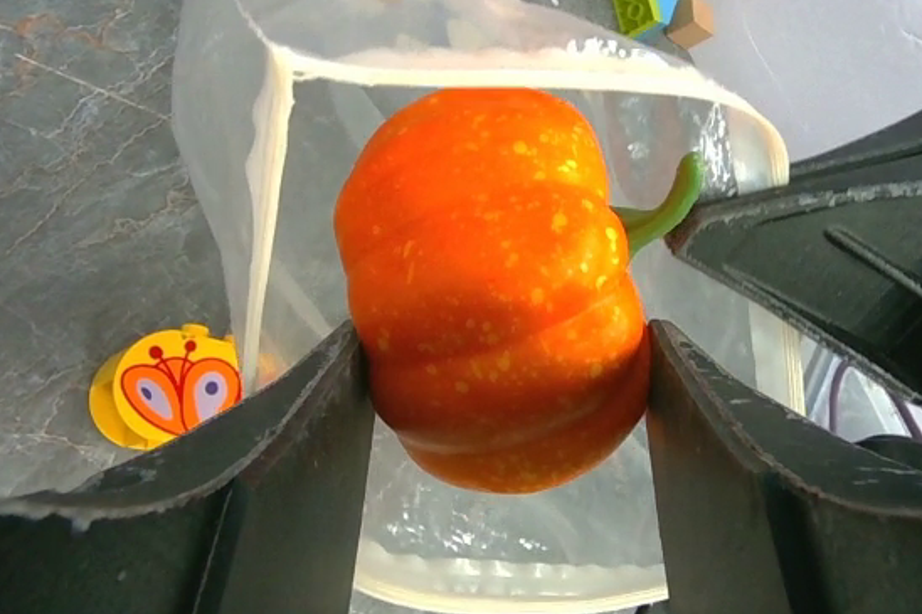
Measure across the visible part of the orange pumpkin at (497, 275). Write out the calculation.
Physical size ~ 7.3 cm
Opposite edges: (448, 482), (542, 93)
Size in pixels = sqrt((542 - 448)**2 + (482 - 93)**2) = 400 px
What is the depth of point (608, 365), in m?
0.124
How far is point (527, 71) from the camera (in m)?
0.132
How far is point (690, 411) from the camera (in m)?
0.105
